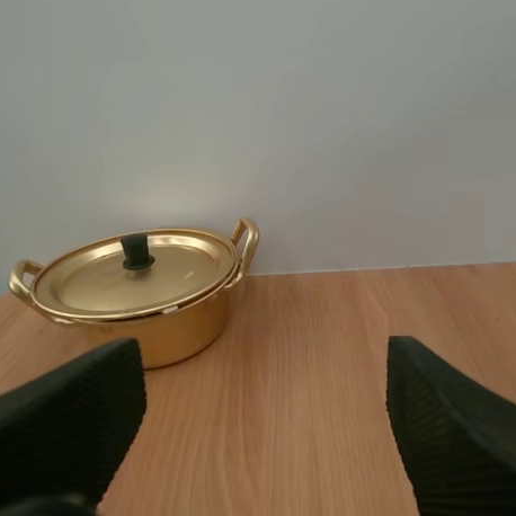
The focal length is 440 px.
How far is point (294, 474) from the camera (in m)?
0.287
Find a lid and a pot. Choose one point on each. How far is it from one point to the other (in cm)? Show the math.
Lid: pixel (138, 274), depth ~ 37.8 cm
Pot: pixel (158, 285), depth ~ 36.1 cm
Difference in the image plane ~ 2.5 cm
Depth difference = 37.8 - 36.1 = 1.7 cm
Total distance = sqrt(difference in the image plane**2 + depth difference**2) = sqrt(2.5**2 + 1.7**2) = 3.0 cm
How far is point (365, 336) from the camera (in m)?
0.408
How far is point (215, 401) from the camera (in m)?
0.345
